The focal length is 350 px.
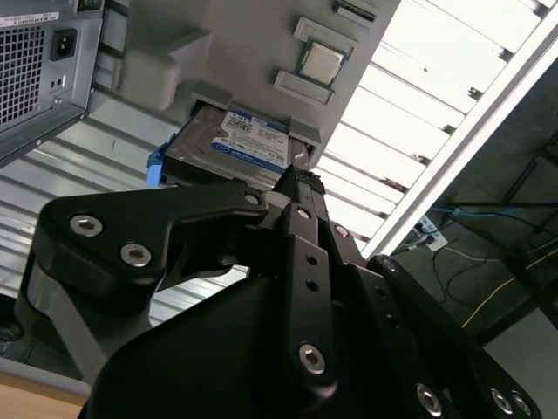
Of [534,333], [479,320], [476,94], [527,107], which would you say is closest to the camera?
[476,94]

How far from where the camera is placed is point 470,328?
1.70 meters

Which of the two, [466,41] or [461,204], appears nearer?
[466,41]

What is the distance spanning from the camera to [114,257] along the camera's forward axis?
6.8 centimetres

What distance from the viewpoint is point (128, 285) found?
0.07 m

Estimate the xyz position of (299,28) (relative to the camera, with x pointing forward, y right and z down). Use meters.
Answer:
(0.297, 0.019, -0.155)

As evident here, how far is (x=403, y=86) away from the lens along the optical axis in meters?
0.34

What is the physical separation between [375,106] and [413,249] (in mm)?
1257

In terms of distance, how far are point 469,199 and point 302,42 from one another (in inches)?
49.48

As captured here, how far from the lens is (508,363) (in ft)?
5.17

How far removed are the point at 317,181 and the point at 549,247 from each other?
5.439ft

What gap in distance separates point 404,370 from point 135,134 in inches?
14.70

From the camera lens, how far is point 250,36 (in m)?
0.31

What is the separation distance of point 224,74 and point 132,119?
0.12m

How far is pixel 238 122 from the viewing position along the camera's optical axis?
0.30 meters

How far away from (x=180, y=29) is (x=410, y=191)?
0.962ft

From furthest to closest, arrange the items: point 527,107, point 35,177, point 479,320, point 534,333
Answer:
1. point 479,320
2. point 534,333
3. point 527,107
4. point 35,177

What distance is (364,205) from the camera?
412 mm

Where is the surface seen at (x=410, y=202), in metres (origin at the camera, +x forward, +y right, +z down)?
(0.406, 0.156, -0.006)

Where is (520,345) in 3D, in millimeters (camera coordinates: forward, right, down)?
(1559, 1107, 626)

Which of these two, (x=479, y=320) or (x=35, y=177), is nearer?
(x=35, y=177)

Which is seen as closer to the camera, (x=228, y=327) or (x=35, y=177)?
(x=228, y=327)

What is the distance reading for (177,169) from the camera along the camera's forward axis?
221 mm
